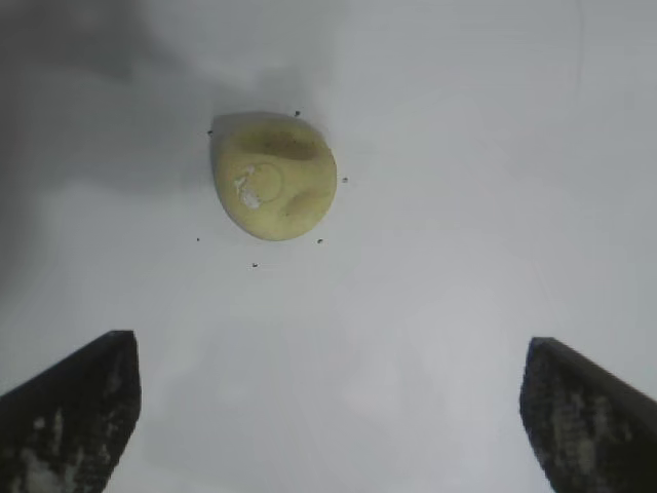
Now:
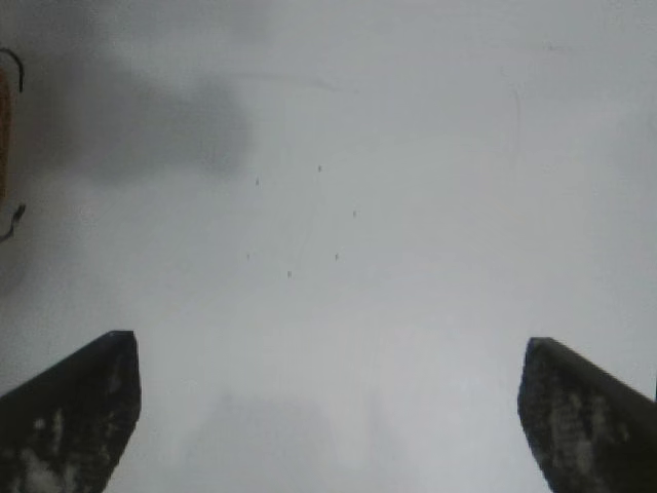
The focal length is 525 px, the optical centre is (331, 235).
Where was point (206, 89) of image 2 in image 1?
[128, 36]
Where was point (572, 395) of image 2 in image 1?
on the gripper
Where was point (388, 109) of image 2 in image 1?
[381, 64]
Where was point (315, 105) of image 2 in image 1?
[280, 58]
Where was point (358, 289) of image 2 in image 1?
[339, 309]
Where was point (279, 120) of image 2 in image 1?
[230, 80]
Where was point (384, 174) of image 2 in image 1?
[375, 154]
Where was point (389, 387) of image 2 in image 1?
[379, 435]
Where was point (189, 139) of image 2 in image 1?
[106, 106]
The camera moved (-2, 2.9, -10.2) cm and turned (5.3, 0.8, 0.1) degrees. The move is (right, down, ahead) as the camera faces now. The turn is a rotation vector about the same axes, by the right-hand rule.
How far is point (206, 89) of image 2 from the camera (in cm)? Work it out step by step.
Same point in image 1: (128, 36)
Lens distortion: small
With the camera's turn undone = (128, 36) rotated by (-5.3, -0.8, -0.1) degrees = (125, 89)
Disparity in x = 125 - 206 = -81 px
Pixels from centre = 125 - 331 = -206 px
Depth = (focal length × move right - pixels from centre × move ahead) / disparity = (525 × (-2) - (-206) × (-10.2)) / (-81) = (-1050 - 2101.2) / (-81) = -3151.2 / (-81) = 38.9 cm
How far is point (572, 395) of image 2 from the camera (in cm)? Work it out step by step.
Same point in image 1: it moves with the camera, so can't triangulate
Depth ≈ 10.0 cm
